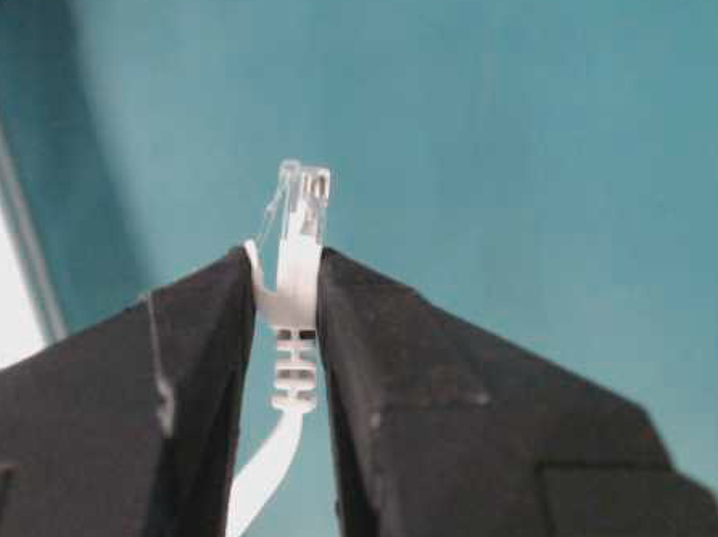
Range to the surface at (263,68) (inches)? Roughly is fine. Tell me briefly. The range from the camera to the surface at (263,68) is 9in.
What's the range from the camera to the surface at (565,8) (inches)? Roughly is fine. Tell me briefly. The camera sees the surface at (565,8) at a depth of 10in.
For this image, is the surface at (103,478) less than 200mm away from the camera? yes
